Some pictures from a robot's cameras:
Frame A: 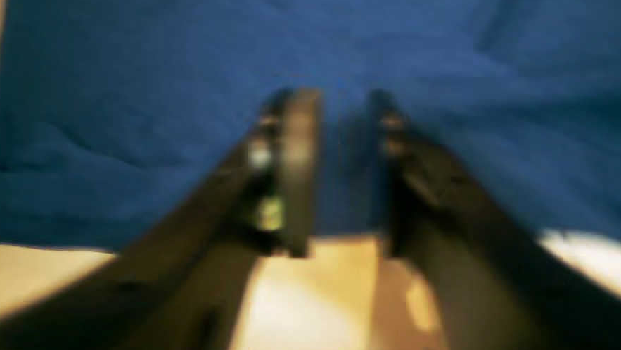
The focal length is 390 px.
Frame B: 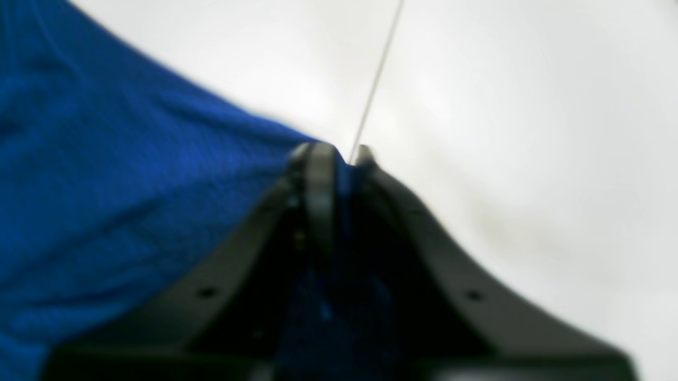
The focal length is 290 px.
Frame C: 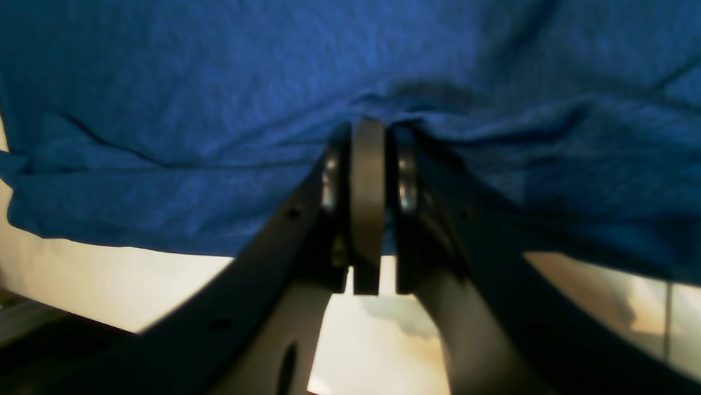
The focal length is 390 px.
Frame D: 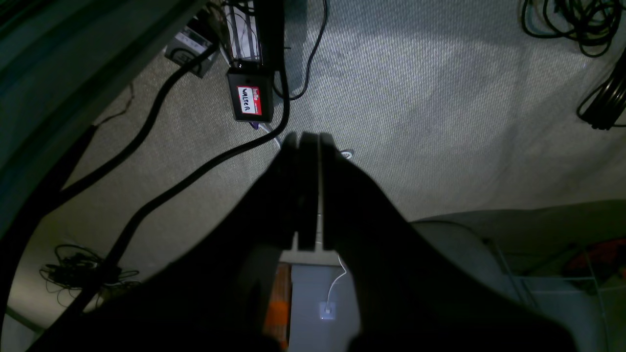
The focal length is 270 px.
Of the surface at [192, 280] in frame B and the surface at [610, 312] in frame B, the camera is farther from the surface at [610, 312] in frame B.
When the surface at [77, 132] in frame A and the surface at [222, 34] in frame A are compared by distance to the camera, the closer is the surface at [222, 34] in frame A.
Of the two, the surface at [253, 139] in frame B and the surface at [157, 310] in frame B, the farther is the surface at [253, 139] in frame B.
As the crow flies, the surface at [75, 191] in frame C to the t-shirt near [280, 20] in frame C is 0.21 m.
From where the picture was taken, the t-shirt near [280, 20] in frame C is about 0.19 m away.
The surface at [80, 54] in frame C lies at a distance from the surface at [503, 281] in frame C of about 0.33 m.
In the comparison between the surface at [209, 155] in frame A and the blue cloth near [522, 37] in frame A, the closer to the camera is the blue cloth near [522, 37] in frame A.
